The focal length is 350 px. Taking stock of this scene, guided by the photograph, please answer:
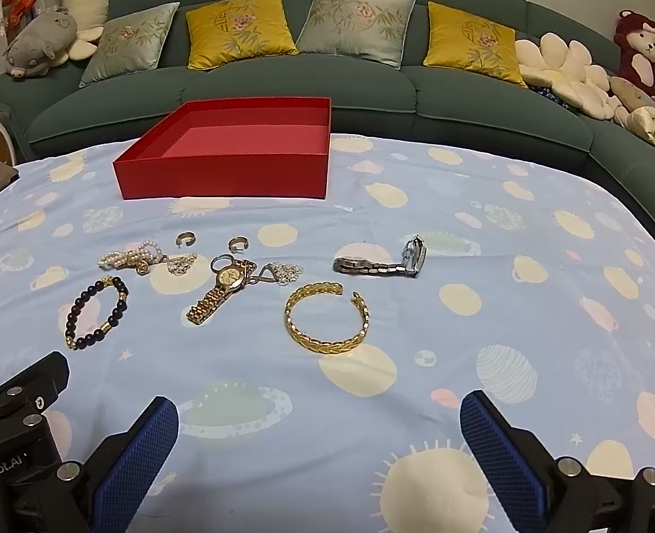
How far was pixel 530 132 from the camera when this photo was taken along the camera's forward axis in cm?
92.2

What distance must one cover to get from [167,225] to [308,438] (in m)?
0.245

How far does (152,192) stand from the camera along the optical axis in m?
0.349

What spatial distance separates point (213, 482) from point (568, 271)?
35.5cm

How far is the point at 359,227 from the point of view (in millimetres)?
321

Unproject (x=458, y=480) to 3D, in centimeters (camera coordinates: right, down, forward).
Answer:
(7.3, 11.4, 15.2)

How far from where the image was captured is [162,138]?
1.436 ft

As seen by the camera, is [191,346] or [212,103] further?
[212,103]

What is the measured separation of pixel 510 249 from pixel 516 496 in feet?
0.955

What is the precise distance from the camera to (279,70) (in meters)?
0.968

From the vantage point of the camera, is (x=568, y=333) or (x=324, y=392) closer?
(x=324, y=392)

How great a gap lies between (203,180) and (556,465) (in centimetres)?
36.3

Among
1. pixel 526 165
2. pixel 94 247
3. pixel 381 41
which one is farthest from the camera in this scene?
pixel 381 41

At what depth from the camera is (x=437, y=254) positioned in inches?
11.61

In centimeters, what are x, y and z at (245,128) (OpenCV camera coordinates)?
(-13.0, -22.5, 51.8)

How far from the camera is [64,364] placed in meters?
0.124

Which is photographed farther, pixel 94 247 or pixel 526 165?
pixel 526 165

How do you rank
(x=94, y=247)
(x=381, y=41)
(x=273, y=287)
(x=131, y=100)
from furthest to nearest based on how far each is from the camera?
1. (x=381, y=41)
2. (x=131, y=100)
3. (x=94, y=247)
4. (x=273, y=287)

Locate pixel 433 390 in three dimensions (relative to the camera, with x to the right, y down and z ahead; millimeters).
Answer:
(65, 75, 196)

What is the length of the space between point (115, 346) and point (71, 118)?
3.886ft

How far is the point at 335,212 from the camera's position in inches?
13.25

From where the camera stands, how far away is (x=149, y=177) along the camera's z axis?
0.334 meters

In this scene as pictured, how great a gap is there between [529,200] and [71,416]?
523 mm
